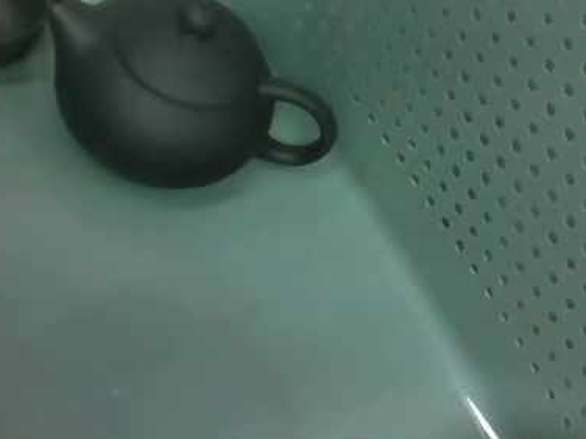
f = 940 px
<question>Looking at this photo, what's the depth of the black teapot @ (173, 108)? Use mm. Write numbers in words.</question>
<answer>Three hundred thirty-six millimetres.</answer>
<question>At what distance from the camera does the point at (381, 240) appear? Use mm. Write numbers in words.</question>
<answer>Three hundred eighty-seven millimetres.</answer>
<question>Please report the distance between the lens and the point at (228, 309). Use mm. Write numbers in words.</question>
<answer>Three hundred forty-six millimetres.</answer>
<question>Looking at this photo, what's the depth of the point at (501, 357)? Use mm. Write numbers in words.</question>
<answer>Three hundred fifty-six millimetres.</answer>
<question>Can you tell how far the point at (536, 273) is from the camera? Use mm. Write numbers in words.</question>
<answer>Three hundred twenty-eight millimetres.</answer>
<question>Where along the depth axis is the point at (441, 262), counting from the camera? Use mm. Write numbers in words.</question>
<answer>Three hundred sixty-seven millimetres.</answer>
<question>What's the camera depth reading for the point at (521, 56)? Use mm. Write numbers in words.</question>
<answer>Three hundred three millimetres.</answer>
